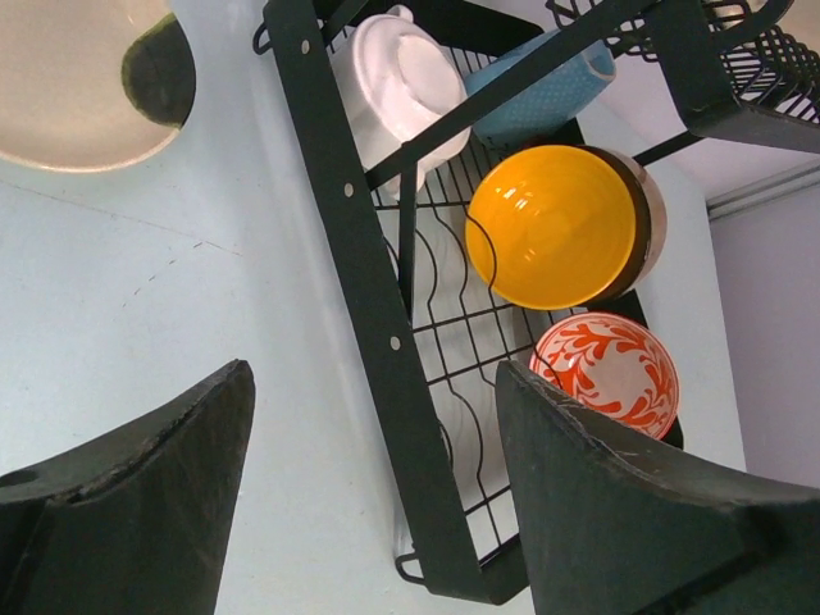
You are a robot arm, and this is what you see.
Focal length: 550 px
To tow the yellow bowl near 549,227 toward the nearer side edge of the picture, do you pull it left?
No.
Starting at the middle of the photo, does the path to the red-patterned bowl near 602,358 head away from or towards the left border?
Away from.
